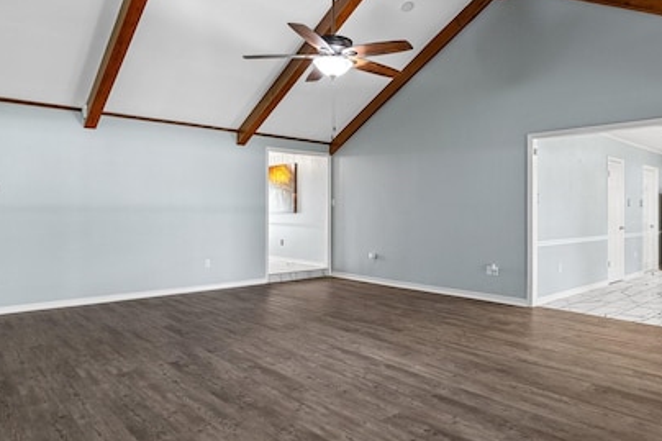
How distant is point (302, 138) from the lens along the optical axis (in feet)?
27.6

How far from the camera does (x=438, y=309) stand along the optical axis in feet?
19.2

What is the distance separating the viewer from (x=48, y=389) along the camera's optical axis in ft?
11.8

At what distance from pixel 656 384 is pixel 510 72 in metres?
4.05

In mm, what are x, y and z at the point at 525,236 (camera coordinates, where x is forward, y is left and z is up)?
(5816, -2444, -203)

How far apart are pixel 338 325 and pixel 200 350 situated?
1.41m

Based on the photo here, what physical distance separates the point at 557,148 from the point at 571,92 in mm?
1099

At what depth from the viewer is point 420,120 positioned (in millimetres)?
7145

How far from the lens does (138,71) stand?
598 centimetres

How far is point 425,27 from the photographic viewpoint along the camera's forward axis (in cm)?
633

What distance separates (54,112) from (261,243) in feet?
11.0

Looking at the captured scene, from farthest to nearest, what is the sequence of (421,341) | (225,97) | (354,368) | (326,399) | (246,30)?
(225,97)
(246,30)
(421,341)
(354,368)
(326,399)

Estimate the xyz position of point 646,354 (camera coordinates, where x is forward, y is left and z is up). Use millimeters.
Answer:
(3857, -2679, -1141)

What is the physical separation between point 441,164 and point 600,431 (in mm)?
4720

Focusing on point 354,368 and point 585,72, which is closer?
point 354,368

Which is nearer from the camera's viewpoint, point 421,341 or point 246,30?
point 421,341

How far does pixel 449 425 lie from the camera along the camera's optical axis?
2753 millimetres

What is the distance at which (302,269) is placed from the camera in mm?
9080

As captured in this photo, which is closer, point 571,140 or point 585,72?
point 585,72

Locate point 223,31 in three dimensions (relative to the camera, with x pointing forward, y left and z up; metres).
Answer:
(5.68, 1.21, 2.19)

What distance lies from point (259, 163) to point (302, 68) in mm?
2211

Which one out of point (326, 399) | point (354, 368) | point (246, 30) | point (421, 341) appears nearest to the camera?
point (326, 399)

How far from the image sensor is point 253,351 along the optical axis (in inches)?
169
